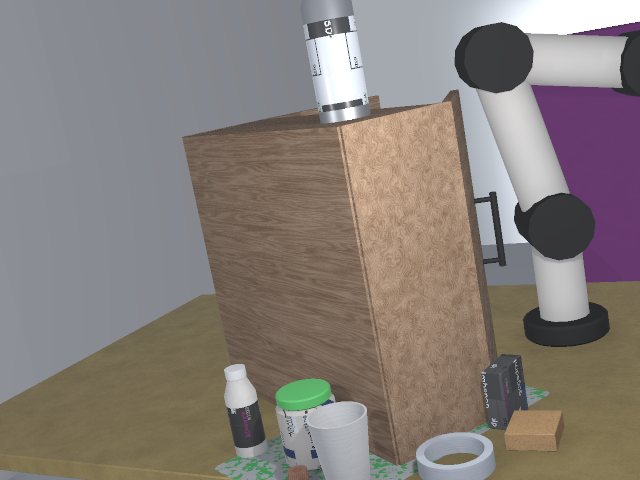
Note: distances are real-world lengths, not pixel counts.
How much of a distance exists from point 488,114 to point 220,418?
2.150 ft

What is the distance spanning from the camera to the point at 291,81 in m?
5.589

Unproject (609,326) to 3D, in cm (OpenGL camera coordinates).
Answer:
(48.9, -14.6, -141.5)

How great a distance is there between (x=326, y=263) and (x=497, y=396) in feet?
0.958

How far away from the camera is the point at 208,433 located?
4.279ft

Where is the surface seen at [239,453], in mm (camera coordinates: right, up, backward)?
(-115, -306, -1200)

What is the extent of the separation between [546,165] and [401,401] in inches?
19.51

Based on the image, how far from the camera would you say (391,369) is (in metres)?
1.070

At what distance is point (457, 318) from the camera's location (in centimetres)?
112.3

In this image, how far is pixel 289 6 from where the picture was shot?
18.442 ft

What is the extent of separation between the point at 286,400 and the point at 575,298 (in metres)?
0.561

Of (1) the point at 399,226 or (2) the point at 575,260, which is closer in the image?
(1) the point at 399,226

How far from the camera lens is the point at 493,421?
1140 mm

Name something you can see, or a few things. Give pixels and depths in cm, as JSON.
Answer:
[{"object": "jar", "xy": [295, 417], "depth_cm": 109.8}, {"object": "box", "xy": [534, 430], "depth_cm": 106.8}]

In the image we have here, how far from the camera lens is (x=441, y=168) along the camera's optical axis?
1.088 m

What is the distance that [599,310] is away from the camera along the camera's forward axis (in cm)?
142.2

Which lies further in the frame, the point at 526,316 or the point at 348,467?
the point at 526,316

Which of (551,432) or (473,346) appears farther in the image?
(473,346)
